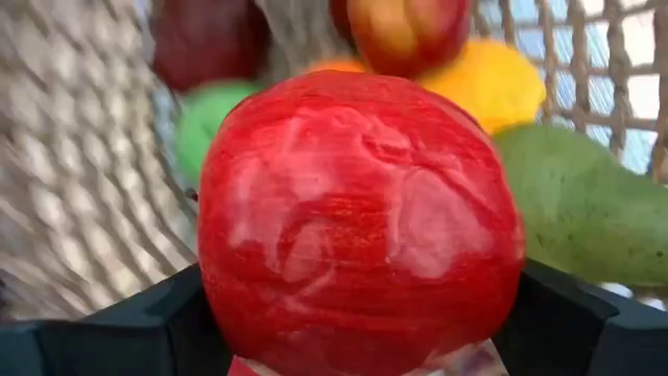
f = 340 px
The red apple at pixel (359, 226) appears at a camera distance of 6 cm.
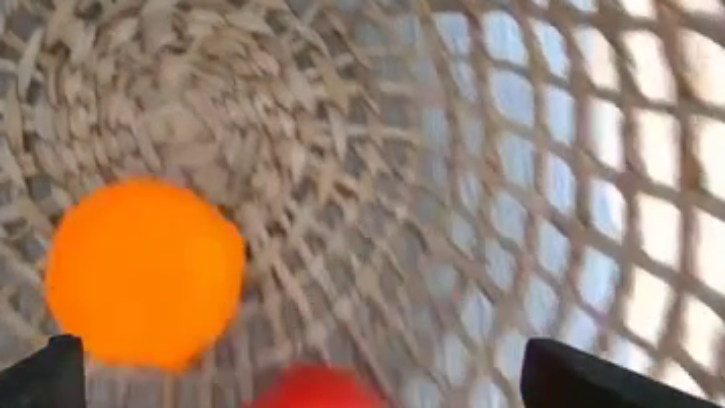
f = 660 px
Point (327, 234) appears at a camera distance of 30 cm.
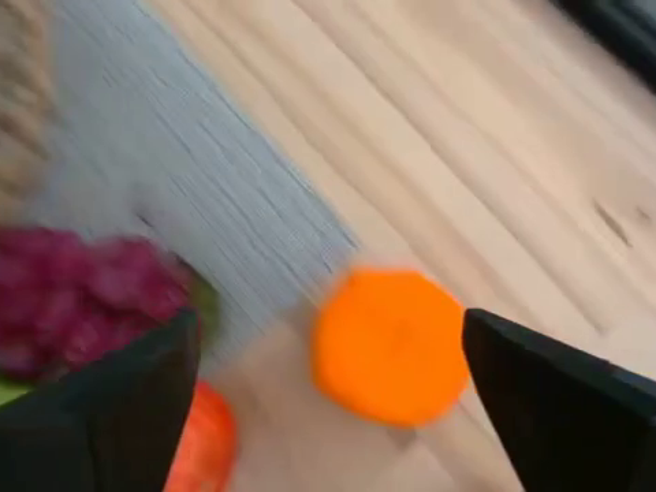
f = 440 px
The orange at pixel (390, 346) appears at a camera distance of 19 cm.
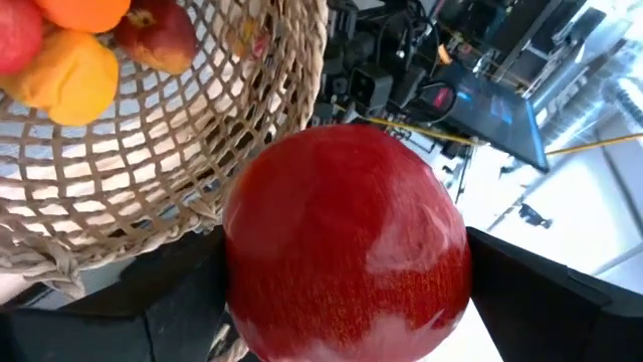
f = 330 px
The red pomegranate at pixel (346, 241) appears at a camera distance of 8 cm.
